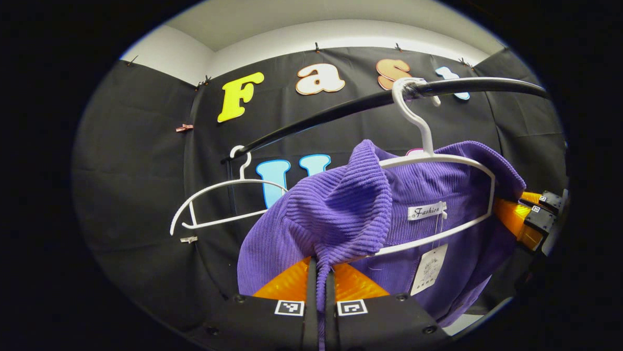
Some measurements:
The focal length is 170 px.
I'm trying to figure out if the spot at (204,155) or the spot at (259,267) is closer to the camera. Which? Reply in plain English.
the spot at (259,267)
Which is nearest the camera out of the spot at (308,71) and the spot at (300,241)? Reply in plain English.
Looks like the spot at (300,241).
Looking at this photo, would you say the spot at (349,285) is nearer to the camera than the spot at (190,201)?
Yes.
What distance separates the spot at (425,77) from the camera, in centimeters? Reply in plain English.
I'd estimate 56.2 cm.
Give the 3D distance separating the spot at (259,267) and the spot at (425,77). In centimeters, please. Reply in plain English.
Around 102.1 cm.
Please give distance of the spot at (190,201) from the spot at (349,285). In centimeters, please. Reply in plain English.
They're about 32.5 cm apart.
